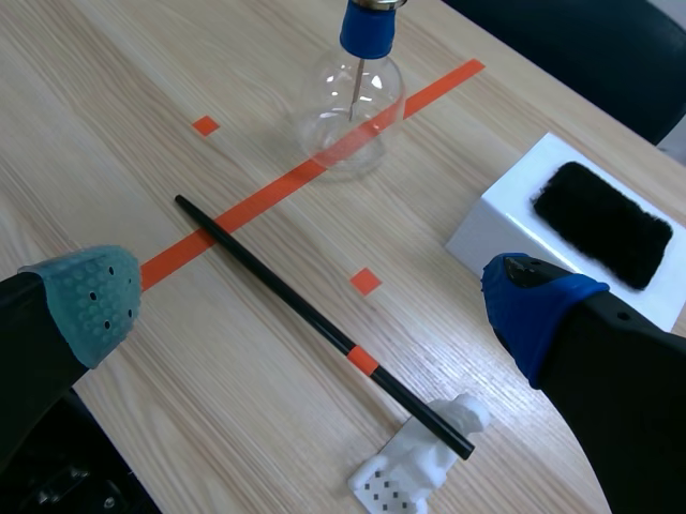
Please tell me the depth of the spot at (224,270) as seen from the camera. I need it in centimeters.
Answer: Roughly 33.4 cm from the viewpoint.
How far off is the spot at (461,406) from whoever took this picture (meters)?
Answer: Close to 0.258 m.
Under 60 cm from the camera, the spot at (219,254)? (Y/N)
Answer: Y.
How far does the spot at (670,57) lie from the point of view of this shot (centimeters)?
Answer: I'd estimate 48.9 cm.
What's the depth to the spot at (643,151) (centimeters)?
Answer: 48.3 cm, roughly.
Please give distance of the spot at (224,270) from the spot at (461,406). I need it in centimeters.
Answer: Close to 20.2 cm.
